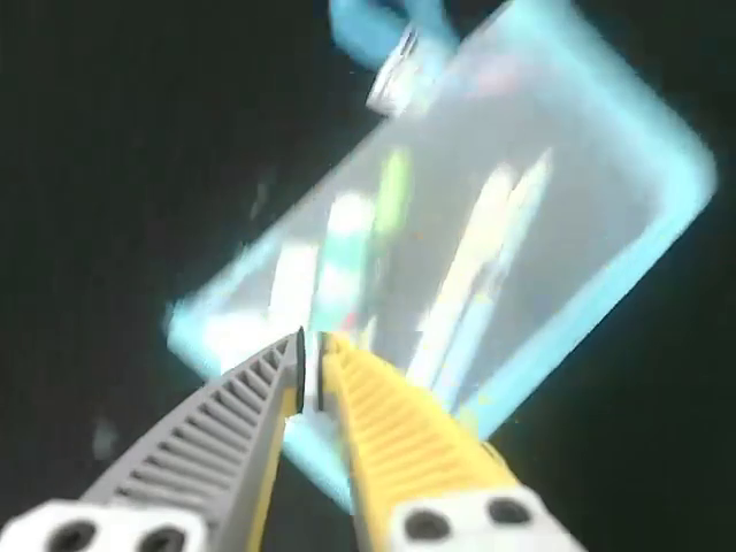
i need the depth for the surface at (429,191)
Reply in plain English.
About 24.5 centimetres.
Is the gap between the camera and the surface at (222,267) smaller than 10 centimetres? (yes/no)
no
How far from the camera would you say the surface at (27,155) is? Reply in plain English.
25.2 centimetres, roughly.
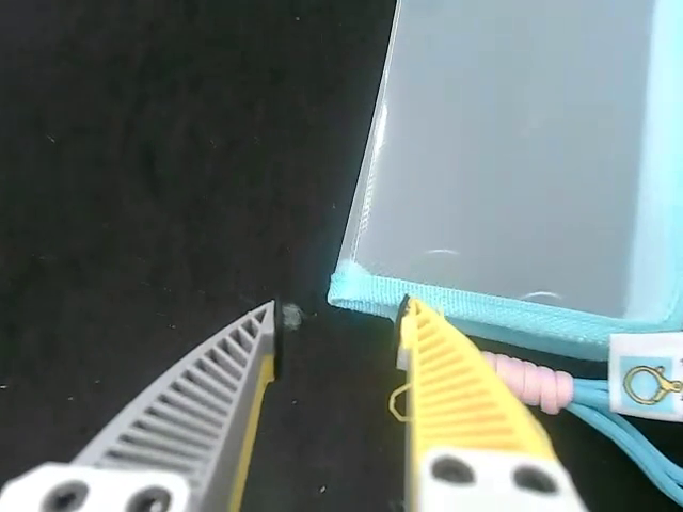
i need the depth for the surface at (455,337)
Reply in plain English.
About 11.2 centimetres.
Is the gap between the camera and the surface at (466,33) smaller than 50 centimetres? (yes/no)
yes
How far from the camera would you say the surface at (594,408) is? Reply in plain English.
16.9 centimetres, roughly.
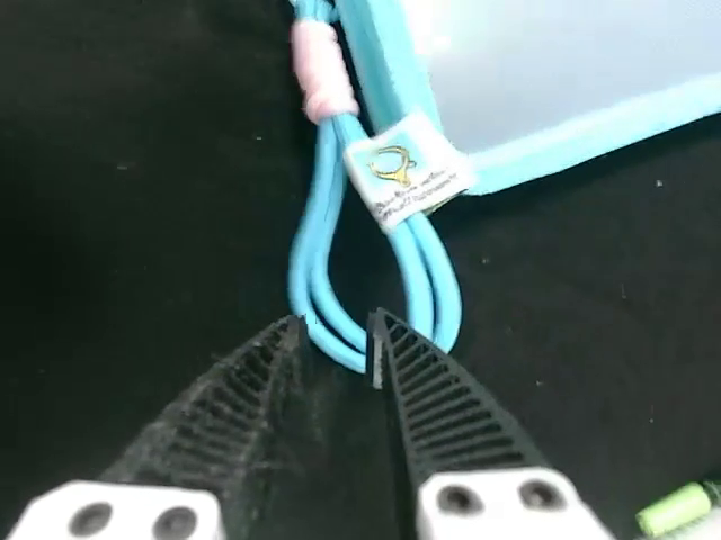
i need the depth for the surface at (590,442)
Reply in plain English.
About 19.0 centimetres.
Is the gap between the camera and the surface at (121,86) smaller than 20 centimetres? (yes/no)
yes
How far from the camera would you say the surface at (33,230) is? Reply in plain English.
15.7 centimetres, roughly.
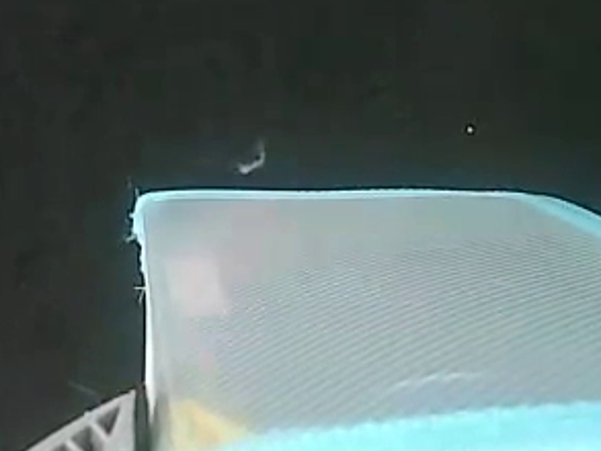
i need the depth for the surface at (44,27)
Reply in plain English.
About 29.9 centimetres.
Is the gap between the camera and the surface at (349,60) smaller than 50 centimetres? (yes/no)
yes
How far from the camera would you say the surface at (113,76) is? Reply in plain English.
29.7 centimetres, roughly.
